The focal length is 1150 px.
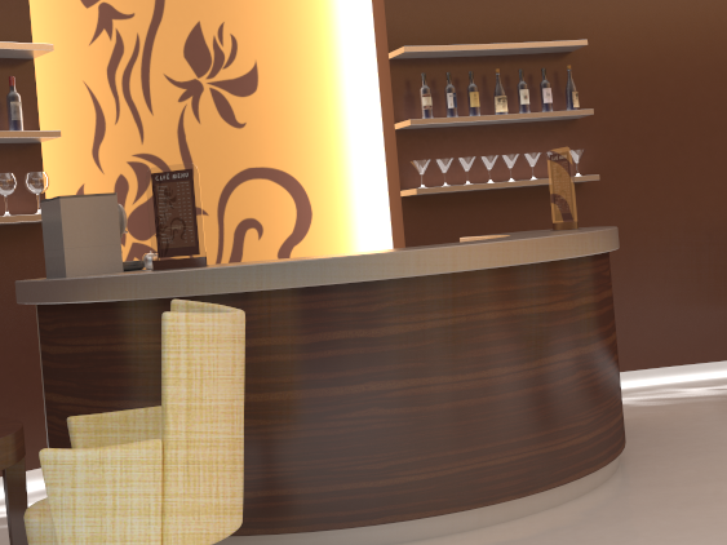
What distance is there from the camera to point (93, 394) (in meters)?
4.61

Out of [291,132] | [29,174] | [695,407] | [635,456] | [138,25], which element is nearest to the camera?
[635,456]

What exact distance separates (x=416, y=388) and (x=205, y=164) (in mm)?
3432

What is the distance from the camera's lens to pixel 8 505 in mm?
3667

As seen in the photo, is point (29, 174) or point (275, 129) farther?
point (275, 129)

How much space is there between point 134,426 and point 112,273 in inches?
48.3

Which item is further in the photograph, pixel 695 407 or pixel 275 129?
pixel 275 129

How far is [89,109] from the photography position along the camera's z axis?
6.99 m

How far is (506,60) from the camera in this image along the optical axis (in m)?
7.38

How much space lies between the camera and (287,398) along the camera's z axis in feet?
14.1

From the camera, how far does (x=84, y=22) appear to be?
698 cm

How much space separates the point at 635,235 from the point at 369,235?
1.80 m

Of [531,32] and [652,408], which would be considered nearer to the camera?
[652,408]

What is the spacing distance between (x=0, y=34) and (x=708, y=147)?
14.9 feet

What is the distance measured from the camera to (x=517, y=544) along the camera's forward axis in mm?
4216

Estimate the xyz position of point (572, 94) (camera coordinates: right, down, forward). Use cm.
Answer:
(135, -115, 732)

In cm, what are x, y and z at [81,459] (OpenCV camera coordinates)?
(-75, 49, 308)

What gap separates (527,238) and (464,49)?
2772 millimetres

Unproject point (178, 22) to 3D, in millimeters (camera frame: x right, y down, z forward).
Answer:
(-1178, -1595, 7265)

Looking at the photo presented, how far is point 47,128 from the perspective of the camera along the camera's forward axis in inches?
270

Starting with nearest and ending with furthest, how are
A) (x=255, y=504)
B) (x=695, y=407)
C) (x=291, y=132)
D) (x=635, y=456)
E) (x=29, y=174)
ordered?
(x=255, y=504), (x=635, y=456), (x=29, y=174), (x=695, y=407), (x=291, y=132)

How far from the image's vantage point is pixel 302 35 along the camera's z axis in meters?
7.68

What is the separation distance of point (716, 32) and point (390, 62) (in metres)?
2.27
